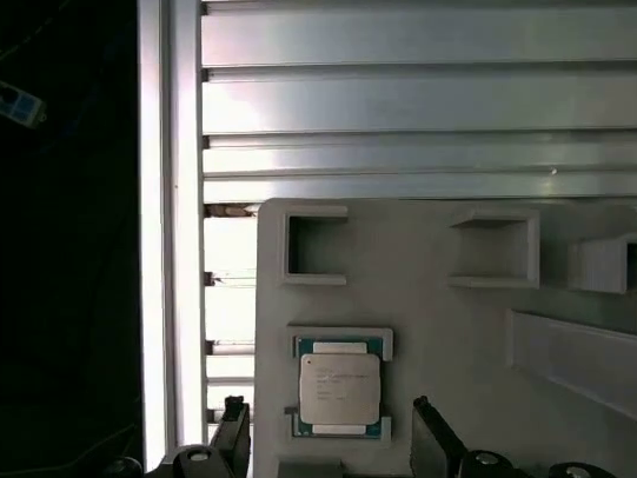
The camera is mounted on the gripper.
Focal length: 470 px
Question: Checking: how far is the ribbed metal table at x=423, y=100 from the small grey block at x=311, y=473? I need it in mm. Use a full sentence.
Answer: A straight line from the ribbed metal table at x=423, y=100 to the small grey block at x=311, y=473 would be 217 mm long.

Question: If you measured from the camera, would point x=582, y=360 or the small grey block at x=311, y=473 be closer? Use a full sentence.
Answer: Looking at point x=582, y=360 and the small grey block at x=311, y=473, the camera sits closer to point x=582, y=360.

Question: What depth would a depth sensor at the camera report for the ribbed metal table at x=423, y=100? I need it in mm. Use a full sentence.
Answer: The ribbed metal table at x=423, y=100 has a depth from the camera of 276 mm.

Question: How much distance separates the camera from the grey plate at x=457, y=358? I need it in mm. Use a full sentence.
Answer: Seen from the camera, the grey plate at x=457, y=358 lies at a depth of 261 mm.

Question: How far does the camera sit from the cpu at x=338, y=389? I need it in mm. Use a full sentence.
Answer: The cpu at x=338, y=389 sits 245 mm from the camera.

